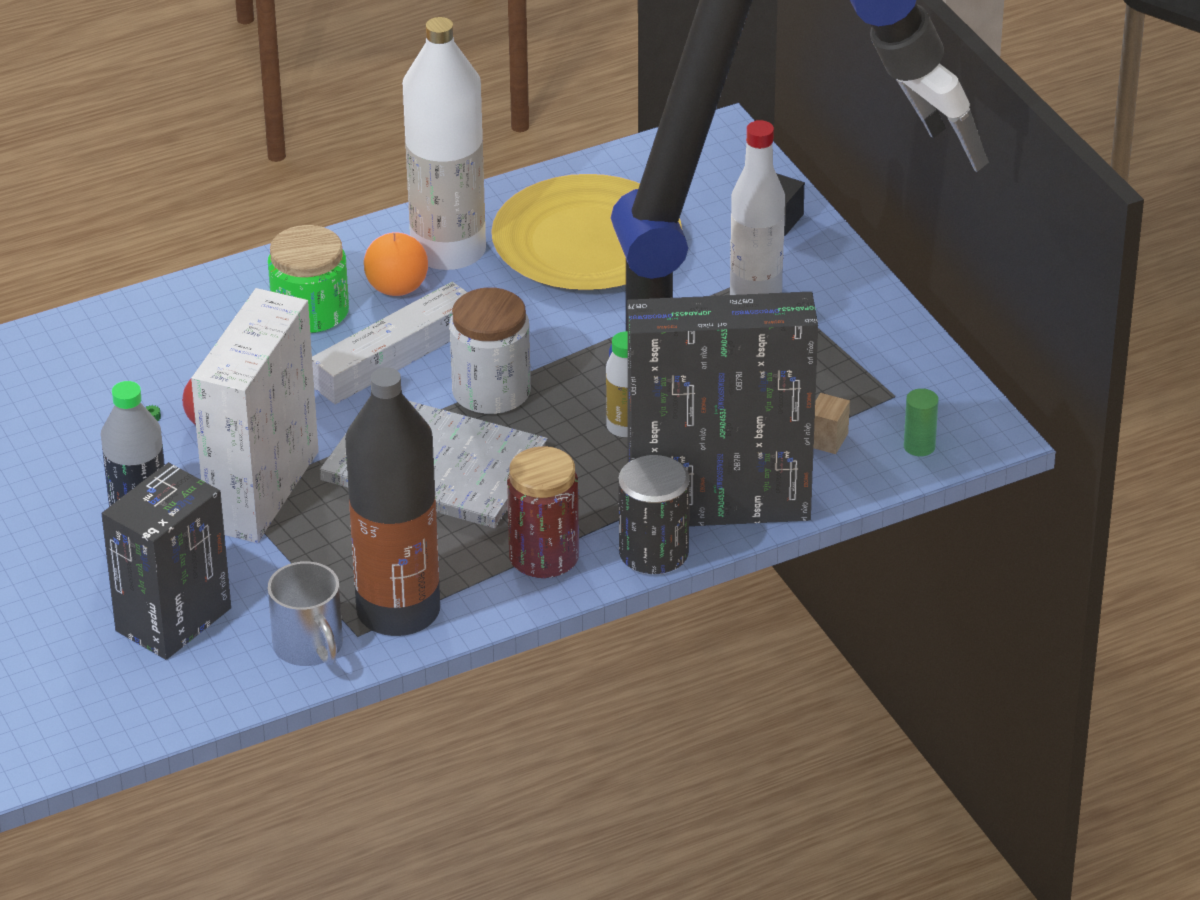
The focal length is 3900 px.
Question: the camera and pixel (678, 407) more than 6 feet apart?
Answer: Yes

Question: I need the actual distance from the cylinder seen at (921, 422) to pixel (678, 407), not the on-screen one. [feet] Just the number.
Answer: 1.0

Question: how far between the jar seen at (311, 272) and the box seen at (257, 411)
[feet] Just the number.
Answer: 1.1

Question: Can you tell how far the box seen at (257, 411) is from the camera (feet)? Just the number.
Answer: 13.3

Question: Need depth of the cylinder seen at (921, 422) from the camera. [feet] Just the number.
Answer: 13.8

